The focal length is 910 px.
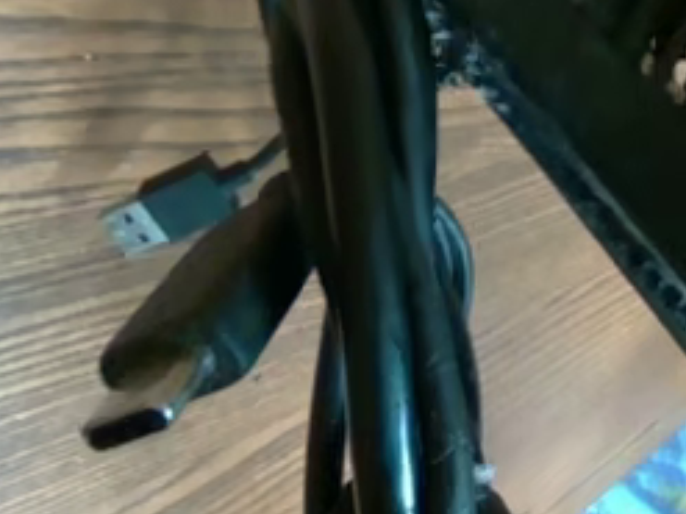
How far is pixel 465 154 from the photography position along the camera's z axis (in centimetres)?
34.6

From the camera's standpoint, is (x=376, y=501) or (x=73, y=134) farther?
(x=73, y=134)

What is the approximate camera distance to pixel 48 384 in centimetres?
25.2

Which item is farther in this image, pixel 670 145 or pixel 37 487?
pixel 37 487

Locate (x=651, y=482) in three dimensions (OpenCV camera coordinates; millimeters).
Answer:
(360, 262, 1030)

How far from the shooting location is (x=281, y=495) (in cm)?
36.7

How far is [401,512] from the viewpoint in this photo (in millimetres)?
78

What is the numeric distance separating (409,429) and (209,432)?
24.2 centimetres

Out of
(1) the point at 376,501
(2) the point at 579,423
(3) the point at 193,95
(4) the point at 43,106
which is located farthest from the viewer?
(2) the point at 579,423

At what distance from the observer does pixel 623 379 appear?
0.64 metres

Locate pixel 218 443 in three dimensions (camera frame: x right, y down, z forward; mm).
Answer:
(-42, 64, 320)

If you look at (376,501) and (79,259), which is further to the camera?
(79,259)

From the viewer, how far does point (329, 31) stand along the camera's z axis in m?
0.09

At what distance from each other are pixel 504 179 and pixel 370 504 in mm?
311

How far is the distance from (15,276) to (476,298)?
231 mm

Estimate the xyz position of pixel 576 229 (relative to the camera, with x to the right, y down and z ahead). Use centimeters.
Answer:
(12.0, -1.4, 45.4)

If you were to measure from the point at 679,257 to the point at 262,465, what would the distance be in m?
0.28

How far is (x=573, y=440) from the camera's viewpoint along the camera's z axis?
617 mm

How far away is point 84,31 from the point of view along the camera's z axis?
0.21m

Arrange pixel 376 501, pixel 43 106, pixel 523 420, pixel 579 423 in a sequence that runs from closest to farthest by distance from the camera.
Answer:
pixel 376 501 < pixel 43 106 < pixel 523 420 < pixel 579 423

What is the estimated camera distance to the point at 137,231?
24.2 cm
